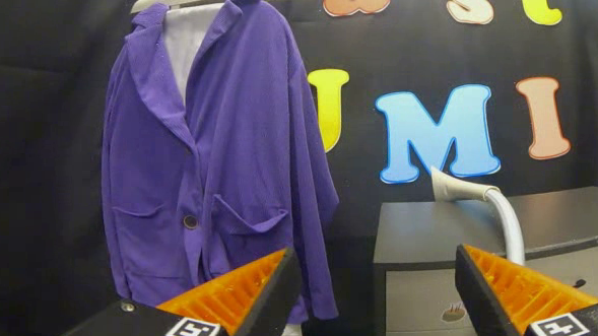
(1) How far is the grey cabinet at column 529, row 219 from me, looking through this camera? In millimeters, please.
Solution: approx. 456 millimeters
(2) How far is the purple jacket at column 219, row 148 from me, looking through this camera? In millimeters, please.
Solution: approx. 456 millimeters
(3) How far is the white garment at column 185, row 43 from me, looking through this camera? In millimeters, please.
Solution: approx. 509 millimeters
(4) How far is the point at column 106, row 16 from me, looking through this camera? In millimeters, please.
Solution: approx. 1035 millimeters
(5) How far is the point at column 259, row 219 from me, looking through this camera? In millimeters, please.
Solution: approx. 455 millimeters
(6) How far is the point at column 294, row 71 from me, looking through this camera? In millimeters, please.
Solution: approx. 469 millimeters
